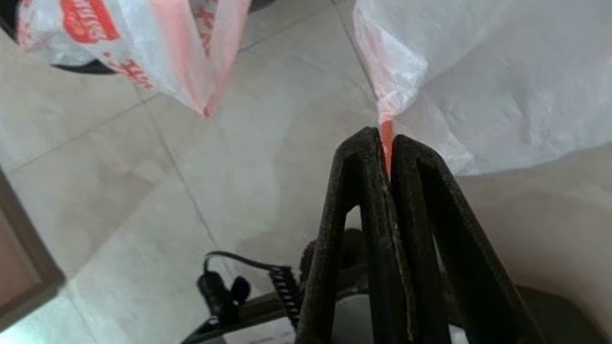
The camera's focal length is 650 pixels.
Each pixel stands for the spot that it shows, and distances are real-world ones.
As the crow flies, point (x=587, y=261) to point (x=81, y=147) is 719 millimeters.
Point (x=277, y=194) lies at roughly 879 millimeters from the camera.
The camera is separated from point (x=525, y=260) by 767 millimeters.
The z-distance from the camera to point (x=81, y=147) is 986 millimeters.
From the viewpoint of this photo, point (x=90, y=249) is 1027 millimeters away.
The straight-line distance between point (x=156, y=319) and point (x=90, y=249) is 149 millimeters.
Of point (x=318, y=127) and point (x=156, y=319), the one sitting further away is point (x=156, y=319).
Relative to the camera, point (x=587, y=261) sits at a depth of 735 millimeters.
